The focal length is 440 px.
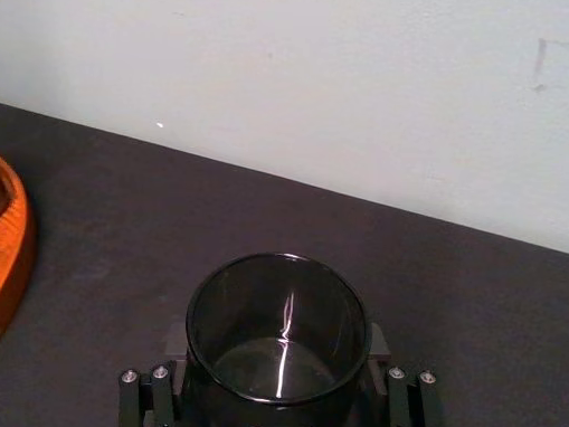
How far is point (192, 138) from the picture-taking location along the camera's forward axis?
372 millimetres

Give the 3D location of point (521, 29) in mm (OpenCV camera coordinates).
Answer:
(128, -100, 242)

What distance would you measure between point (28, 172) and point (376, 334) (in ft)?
1.029

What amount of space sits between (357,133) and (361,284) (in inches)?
4.32

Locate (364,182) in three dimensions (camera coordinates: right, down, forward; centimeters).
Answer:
(6.0, -2.3, 33.5)

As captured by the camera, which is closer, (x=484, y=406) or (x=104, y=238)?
(x=484, y=406)

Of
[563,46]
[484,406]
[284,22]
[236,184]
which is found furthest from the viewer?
[236,184]

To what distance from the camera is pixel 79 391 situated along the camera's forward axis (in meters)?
0.204

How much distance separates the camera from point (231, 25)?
30.2 centimetres

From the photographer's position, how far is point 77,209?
31.3 centimetres

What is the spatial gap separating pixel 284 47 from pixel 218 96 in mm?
70

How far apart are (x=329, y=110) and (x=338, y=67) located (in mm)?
31

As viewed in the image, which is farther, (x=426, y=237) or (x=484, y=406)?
(x=426, y=237)

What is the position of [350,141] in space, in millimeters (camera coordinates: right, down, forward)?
(47, -52, 319)

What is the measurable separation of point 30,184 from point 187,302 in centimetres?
18.5

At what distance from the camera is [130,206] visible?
318 mm

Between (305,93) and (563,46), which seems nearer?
(563,46)

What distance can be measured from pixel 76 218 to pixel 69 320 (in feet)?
0.308

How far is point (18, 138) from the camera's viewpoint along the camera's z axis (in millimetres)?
394

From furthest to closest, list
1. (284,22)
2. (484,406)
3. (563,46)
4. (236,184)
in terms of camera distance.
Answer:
1. (236,184)
2. (284,22)
3. (563,46)
4. (484,406)

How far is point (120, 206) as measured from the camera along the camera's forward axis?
1.040 feet

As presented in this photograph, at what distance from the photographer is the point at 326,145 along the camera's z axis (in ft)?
1.077

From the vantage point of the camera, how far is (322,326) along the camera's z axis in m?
0.195
